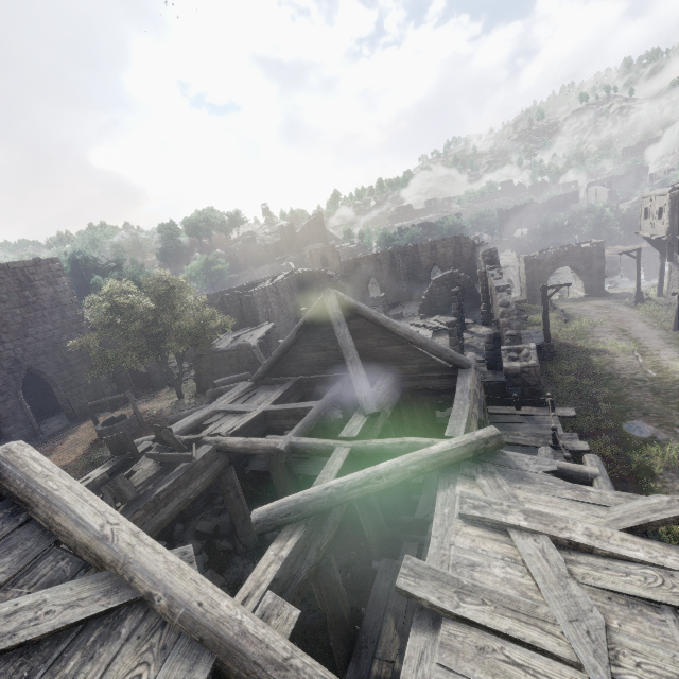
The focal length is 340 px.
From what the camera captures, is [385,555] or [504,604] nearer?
[504,604]

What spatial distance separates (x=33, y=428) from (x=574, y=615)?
24.9 m

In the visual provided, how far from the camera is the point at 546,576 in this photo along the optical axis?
4.24 m

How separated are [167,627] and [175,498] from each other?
561cm

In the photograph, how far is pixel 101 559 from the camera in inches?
131

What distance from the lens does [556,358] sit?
67.7 ft

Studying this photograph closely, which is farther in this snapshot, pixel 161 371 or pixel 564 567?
pixel 161 371

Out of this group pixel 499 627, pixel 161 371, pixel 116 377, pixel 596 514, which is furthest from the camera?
pixel 161 371

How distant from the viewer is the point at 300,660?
3113 mm

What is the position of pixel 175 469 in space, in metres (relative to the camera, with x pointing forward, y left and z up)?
(8.55, 4.13, -3.27)

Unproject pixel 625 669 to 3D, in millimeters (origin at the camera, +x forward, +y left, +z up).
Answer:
(3383, -2849, -3293)

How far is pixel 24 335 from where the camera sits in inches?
751

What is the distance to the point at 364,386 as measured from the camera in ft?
30.9

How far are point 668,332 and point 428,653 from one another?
86.6 feet

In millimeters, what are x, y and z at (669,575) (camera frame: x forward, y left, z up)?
(4203, -4091, -2922)

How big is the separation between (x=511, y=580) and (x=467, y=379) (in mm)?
6266

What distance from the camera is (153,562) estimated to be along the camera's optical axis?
11.0 feet

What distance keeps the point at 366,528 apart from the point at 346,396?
511 centimetres

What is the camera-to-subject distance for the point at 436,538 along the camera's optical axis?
16.6 feet

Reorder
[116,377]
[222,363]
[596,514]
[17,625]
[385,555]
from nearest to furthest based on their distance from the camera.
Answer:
[17,625]
[596,514]
[385,555]
[222,363]
[116,377]

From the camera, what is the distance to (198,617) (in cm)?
313

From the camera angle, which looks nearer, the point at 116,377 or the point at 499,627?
the point at 499,627

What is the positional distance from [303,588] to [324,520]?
1.12m
